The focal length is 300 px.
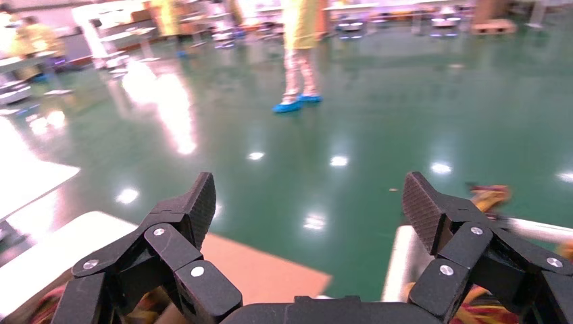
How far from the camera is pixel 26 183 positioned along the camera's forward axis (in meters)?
1.27

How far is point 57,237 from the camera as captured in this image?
3.130ft

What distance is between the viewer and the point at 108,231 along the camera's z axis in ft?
3.14

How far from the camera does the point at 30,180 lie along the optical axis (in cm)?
130.1

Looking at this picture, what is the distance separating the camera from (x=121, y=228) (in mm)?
966

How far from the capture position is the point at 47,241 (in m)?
0.94

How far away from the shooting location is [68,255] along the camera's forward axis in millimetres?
880

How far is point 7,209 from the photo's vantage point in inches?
44.22
